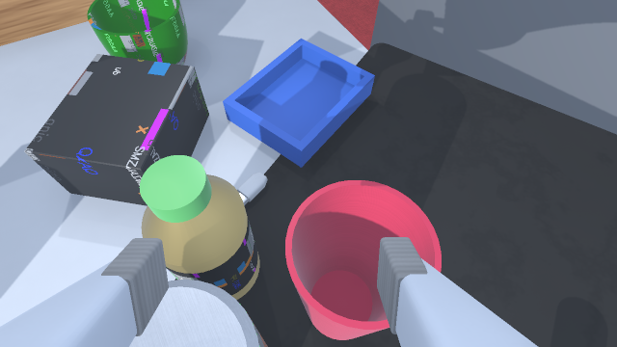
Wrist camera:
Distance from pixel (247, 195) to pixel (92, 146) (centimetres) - 11.6 cm
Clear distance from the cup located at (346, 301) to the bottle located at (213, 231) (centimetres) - 3.0 cm
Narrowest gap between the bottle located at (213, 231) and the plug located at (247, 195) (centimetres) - 1.8 cm
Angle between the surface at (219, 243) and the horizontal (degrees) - 59°
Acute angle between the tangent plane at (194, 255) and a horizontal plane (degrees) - 59°
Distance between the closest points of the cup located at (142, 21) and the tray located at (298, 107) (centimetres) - 8.2 cm
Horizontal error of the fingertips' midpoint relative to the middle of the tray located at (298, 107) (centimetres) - 21.2 cm
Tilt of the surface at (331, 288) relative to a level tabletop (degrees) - 0°
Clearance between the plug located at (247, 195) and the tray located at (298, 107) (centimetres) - 3.0 cm
